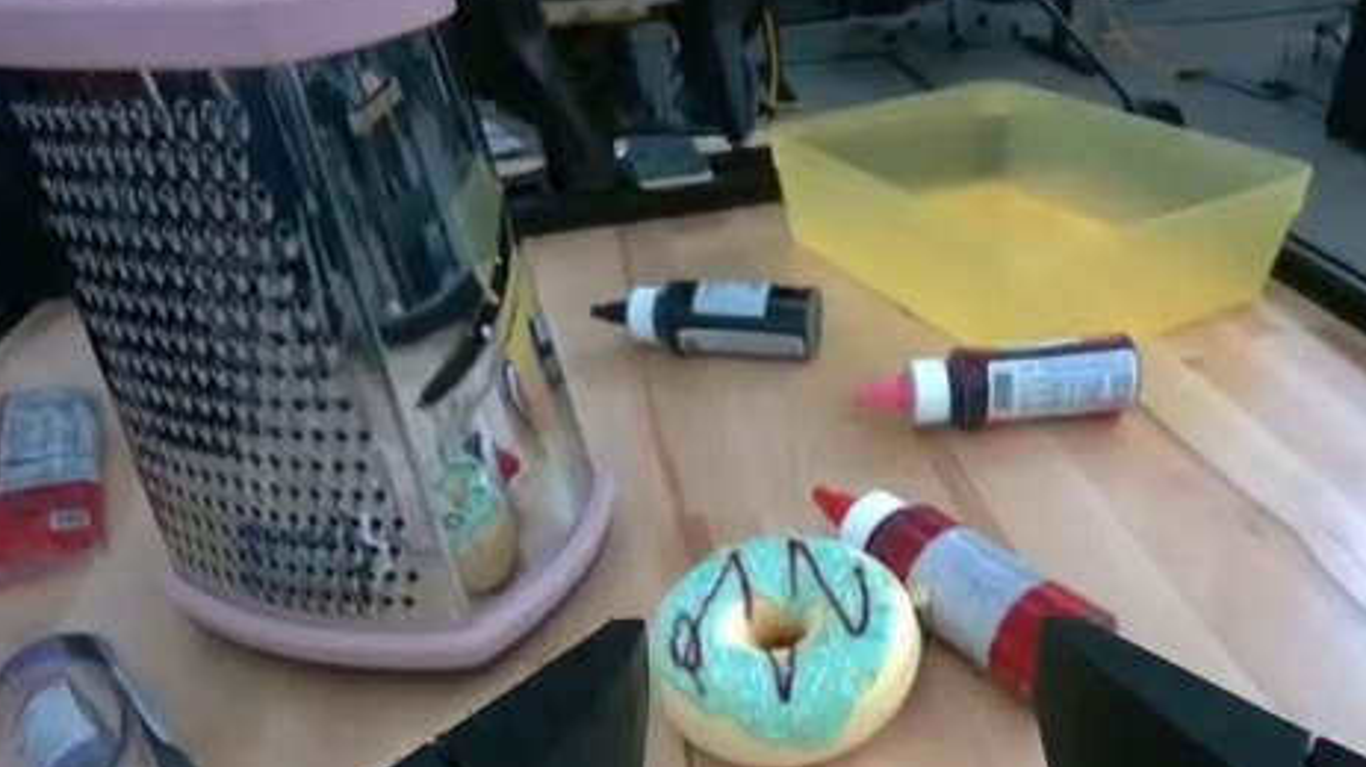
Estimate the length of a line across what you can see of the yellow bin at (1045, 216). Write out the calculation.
Real size ≈ 27.9 cm
Edge pixels: (789, 213), (1296, 213)
Size in the image = 1296 - 789 = 507 px
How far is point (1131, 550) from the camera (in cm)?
35.2
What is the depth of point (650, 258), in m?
0.608
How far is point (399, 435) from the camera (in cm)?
27.6
